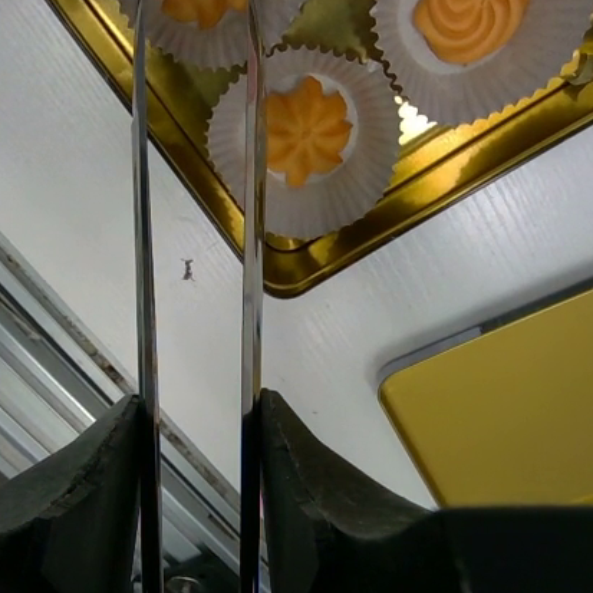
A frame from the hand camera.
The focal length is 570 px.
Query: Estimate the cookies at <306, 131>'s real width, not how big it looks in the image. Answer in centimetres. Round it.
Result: 4 cm
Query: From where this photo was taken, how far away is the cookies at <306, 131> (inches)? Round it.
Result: 10 in
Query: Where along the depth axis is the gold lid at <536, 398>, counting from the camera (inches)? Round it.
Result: 12 in
